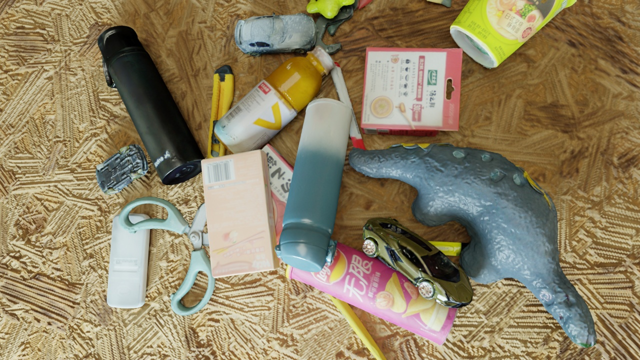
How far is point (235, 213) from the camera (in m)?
0.59
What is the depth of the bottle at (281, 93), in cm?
63.8
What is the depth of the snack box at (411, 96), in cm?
62.0
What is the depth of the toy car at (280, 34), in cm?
66.4
